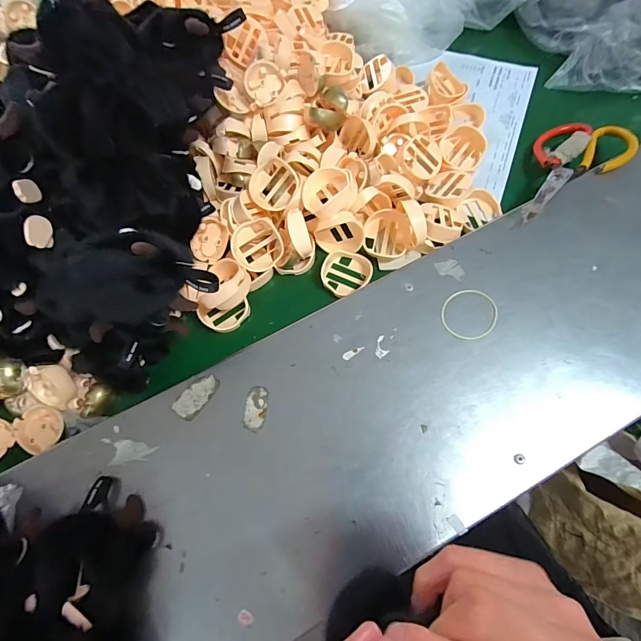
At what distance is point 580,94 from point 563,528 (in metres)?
0.664

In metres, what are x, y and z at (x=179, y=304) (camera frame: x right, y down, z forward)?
(-0.123, -0.014, 0.318)

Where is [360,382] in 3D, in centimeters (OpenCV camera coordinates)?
(3.9, 6.1, 36.0)

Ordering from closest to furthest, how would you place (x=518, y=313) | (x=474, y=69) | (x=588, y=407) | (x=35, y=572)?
1. (x=35, y=572)
2. (x=588, y=407)
3. (x=518, y=313)
4. (x=474, y=69)

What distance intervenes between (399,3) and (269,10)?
18.0 cm

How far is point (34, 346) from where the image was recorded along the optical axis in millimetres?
359

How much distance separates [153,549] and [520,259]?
452 mm

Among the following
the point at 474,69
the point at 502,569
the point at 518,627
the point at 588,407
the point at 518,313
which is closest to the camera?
the point at 518,627

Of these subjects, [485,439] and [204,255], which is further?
[204,255]

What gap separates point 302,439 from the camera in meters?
0.344

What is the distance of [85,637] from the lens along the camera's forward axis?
10.16 inches

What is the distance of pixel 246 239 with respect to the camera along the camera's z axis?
0.419 metres

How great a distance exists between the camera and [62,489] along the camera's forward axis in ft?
1.116

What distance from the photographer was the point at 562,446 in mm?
325

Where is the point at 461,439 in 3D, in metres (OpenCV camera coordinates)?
(0.129, 0.108, 0.334)

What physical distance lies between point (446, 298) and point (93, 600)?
39.8cm

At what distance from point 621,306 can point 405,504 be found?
296 mm

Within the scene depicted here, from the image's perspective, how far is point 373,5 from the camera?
51.5 centimetres

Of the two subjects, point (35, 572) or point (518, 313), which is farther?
point (518, 313)

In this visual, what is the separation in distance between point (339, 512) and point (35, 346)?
33.1 cm

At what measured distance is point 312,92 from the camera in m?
0.461

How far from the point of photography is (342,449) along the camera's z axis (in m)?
0.339

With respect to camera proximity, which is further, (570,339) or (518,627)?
(570,339)
